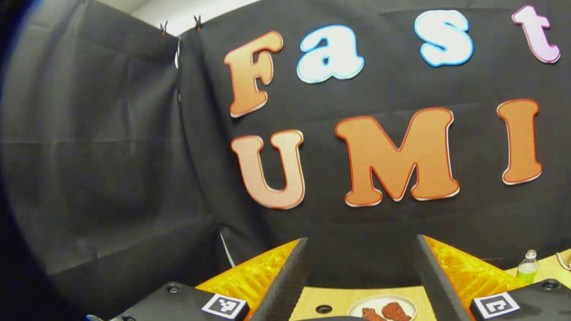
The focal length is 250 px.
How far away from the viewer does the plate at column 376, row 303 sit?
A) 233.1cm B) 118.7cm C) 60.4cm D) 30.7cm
C
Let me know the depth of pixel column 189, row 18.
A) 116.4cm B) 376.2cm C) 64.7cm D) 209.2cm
A
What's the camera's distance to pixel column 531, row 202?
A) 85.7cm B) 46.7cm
B
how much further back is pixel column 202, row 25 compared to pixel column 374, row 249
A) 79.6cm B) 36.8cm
B
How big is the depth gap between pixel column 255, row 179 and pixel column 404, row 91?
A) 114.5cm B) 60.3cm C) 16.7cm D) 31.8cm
D
